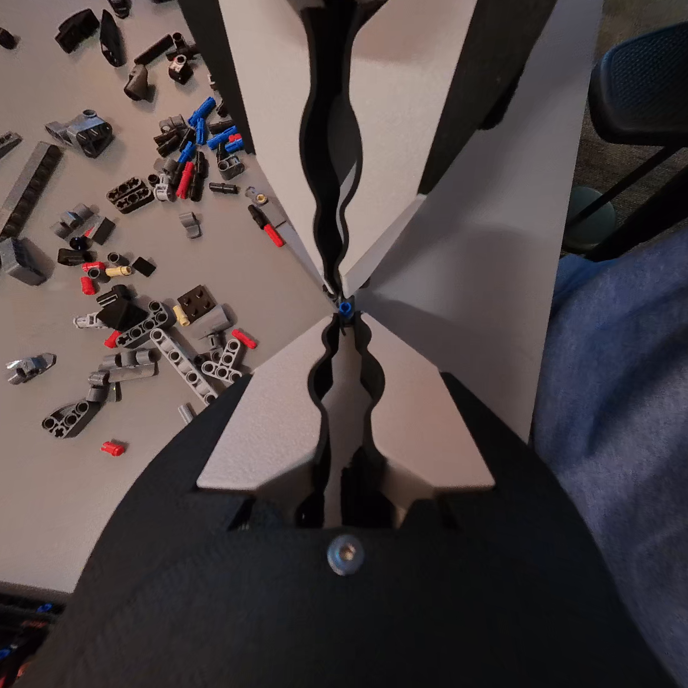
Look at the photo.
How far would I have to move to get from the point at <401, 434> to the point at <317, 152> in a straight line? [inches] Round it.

4 in

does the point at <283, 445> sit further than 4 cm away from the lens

yes

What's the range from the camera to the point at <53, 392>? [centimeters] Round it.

17 cm

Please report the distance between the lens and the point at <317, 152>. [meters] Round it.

0.10 m

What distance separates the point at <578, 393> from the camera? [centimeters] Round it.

19 cm

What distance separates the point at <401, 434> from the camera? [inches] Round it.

3 in

